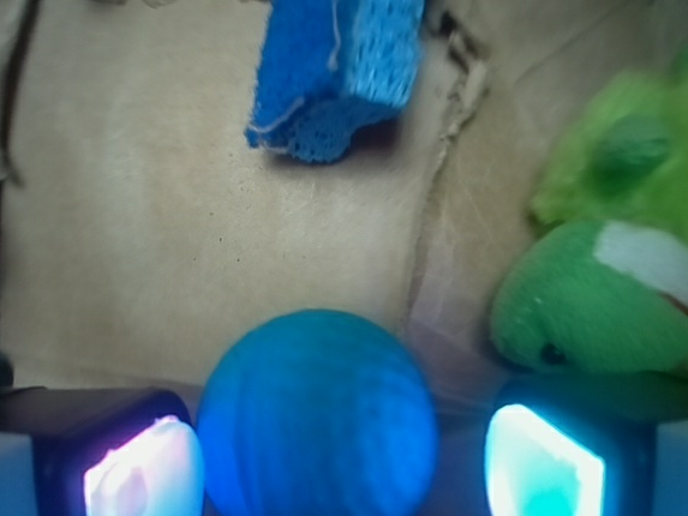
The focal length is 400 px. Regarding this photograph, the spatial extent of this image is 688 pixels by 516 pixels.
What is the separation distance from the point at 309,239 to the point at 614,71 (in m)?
0.079

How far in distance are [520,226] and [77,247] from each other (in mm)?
101

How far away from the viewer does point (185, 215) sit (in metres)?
0.089

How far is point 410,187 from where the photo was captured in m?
0.088

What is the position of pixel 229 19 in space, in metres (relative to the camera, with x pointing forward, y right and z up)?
(0.088, -0.026, 0.054)

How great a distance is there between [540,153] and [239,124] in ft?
0.220

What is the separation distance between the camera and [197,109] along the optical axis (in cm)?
8.9

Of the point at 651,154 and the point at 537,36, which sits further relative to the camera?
the point at 537,36

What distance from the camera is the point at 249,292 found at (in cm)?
8.9

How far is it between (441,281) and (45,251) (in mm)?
93

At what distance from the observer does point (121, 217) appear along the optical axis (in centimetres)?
8.9

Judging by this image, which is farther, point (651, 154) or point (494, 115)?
point (494, 115)

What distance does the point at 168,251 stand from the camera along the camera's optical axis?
0.292ft

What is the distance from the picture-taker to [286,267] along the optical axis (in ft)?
0.291

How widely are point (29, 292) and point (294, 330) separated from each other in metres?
0.074

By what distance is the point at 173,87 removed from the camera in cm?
8.9

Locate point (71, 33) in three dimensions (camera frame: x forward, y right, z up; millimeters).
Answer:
(89, -66, 55)

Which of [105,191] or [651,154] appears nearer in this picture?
[651,154]

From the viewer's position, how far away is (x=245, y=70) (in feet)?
0.290

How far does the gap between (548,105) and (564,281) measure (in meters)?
0.047

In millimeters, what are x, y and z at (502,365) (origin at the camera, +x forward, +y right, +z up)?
(86, 35, -23)
